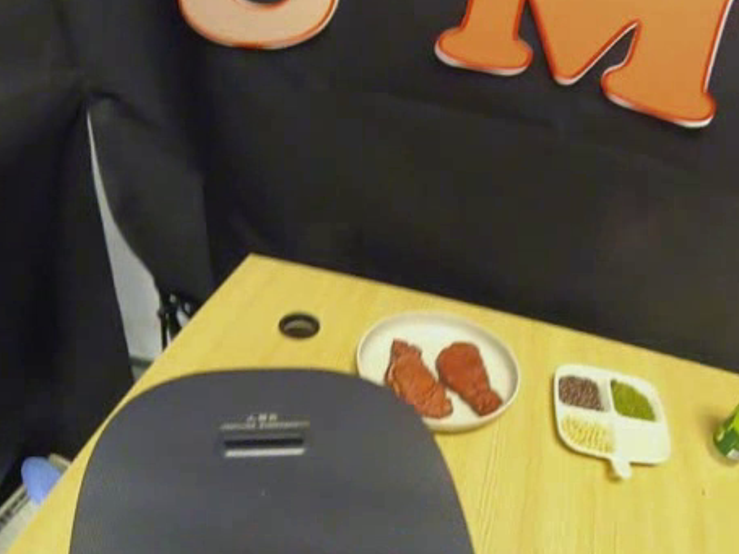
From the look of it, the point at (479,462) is 0.512 m from the camera.
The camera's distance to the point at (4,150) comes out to 0.675 m.
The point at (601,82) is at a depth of 0.558 m.
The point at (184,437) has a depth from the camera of 0.282 m.
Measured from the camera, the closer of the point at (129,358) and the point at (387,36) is the point at (387,36).
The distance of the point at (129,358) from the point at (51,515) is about 0.915 m.
